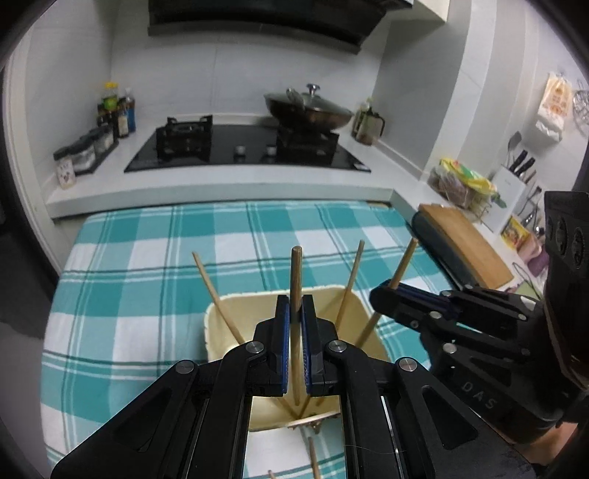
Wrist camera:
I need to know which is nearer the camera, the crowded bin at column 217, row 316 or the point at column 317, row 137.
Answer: It's the crowded bin at column 217, row 316.
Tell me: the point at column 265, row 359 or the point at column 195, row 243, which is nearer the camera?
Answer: The point at column 265, row 359 is nearer the lens.
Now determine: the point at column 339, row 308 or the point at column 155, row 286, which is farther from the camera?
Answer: It would be the point at column 155, row 286.
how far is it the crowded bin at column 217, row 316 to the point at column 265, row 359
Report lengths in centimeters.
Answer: roughly 14.2 centimeters
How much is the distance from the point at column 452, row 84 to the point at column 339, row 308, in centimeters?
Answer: Close to 86.7 centimeters.
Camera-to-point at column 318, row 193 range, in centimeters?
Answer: 57.6 centimeters.
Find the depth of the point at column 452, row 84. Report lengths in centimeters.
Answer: Estimated at 50.6 centimeters.
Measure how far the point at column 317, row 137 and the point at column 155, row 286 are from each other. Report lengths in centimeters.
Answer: Close to 67.3 centimeters.
